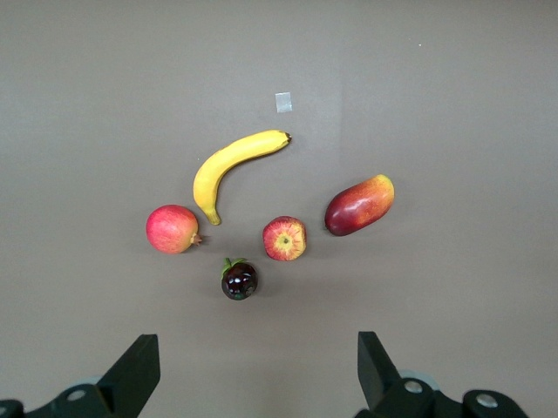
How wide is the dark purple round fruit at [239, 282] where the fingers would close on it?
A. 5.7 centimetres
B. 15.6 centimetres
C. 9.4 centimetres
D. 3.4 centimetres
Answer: A
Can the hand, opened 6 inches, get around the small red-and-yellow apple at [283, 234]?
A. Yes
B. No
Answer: A
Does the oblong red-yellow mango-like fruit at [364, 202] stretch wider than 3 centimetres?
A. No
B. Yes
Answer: B
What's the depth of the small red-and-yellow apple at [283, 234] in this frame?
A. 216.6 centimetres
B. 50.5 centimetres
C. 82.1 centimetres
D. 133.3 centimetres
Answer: B
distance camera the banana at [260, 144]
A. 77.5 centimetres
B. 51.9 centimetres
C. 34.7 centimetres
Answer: B
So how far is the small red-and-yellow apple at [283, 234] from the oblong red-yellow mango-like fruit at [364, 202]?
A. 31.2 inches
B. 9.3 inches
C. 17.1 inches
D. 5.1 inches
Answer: D
